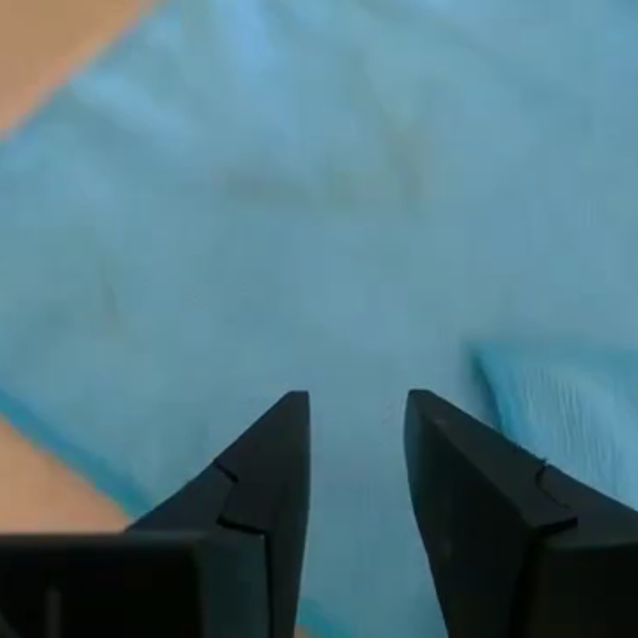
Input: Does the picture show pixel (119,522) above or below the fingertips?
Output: Below
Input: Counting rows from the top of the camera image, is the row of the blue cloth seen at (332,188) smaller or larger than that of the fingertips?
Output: Smaller
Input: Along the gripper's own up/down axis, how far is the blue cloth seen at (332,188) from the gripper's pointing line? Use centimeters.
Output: Up 3.5 centimetres
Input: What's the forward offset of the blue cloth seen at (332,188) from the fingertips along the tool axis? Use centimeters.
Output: About 8.1 centimetres
